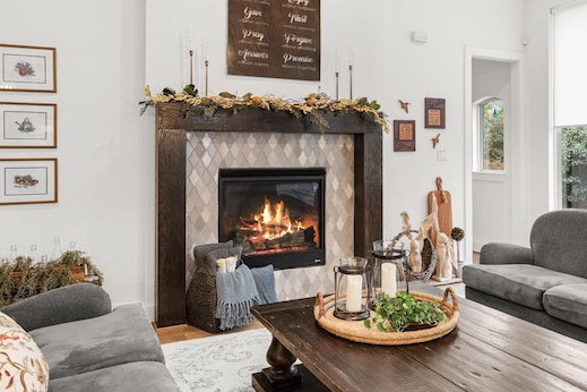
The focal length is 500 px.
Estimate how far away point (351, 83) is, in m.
4.42
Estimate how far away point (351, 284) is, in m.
2.21
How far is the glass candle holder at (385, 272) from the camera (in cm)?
230.5
